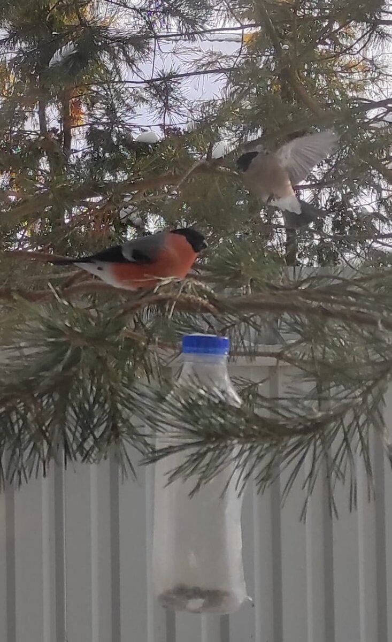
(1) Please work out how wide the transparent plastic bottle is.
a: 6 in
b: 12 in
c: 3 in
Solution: c
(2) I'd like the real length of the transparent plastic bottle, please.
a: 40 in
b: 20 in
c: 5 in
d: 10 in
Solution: d
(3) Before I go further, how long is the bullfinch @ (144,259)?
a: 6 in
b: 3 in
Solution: a
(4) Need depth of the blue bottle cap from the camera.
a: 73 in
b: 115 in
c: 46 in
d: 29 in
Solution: d
